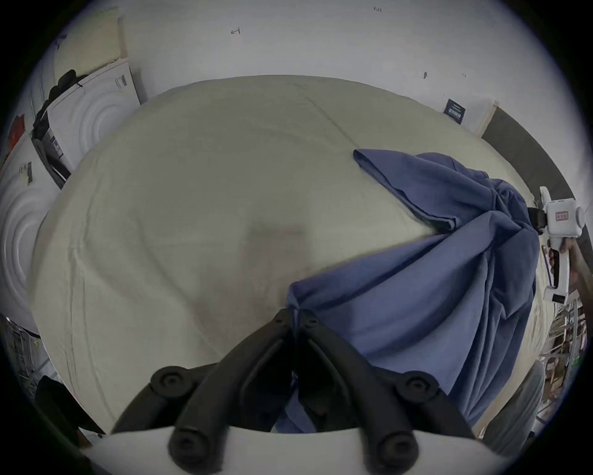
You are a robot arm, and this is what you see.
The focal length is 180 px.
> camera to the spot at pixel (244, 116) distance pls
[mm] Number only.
244
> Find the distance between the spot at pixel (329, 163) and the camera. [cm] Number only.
17.8
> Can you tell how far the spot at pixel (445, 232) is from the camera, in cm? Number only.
14.5
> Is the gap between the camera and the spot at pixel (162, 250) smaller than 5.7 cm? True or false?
False
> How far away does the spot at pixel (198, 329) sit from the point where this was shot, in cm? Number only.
9.5
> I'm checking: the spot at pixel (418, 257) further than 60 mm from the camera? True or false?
True
